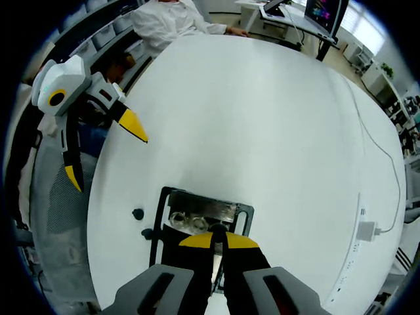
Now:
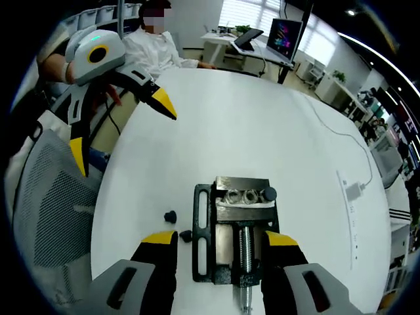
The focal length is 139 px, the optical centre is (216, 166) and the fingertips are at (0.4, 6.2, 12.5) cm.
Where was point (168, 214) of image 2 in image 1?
[135, 211]
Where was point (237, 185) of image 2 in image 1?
[189, 207]
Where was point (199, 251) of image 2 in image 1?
[158, 248]
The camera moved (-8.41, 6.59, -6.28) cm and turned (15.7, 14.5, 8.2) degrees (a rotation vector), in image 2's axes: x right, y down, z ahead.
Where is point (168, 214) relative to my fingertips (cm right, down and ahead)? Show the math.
Same point in image 1: (135, 211)
Lens distortion: too large to triangulate
Estimated depth ≈ 18.5 cm
Right of the camera ≈ -7.0 cm
Down from the camera ≈ 7.0 cm
From the fingertips = (right, down, depth) − fingertips = (-7.0, 7.0, 18.5) − (0.4, 6.2, 12.5) = (-7.4, 0.8, 6.0) cm
Between the fingers? no
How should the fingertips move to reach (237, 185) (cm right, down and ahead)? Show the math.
Same point in image 1: (189, 207)
Lens distortion: small
With the camera's turn undone = (189, 207) rotated by (-15.7, -14.5, -8.2) degrees = (154, 267)
Disparity in x = 154 − 237 = -83 px
Pixels from centre = 154 − 216 = -62 px
Depth = (focal length × move right − pixels from centre × move ahead) ÷ disparity = (139 × (-8.41) − (-62) × (-6.28)) ÷ (-83) = (-1168.99 − 389.36) ÷ (-83) = -1558.35 ÷ (-83) = 18.8 cm
Right of the camera = (x − centre x) × depth ÷ focal length = (237 − 216) × 18.8 ÷ 139 = 2.8 cm
Down from the camera = (y − centre y) × depth ÷ focal length = (185 − 166) × 18.8 ÷ 139 = 2.6 cm
From the fingertips = (right, down, depth) − fingertips = (2.8, 2.6, 18.8) − (0.4, 6.2, 12.5) = (2.4, -3.6, 6.3) cm
Between the fingers? no
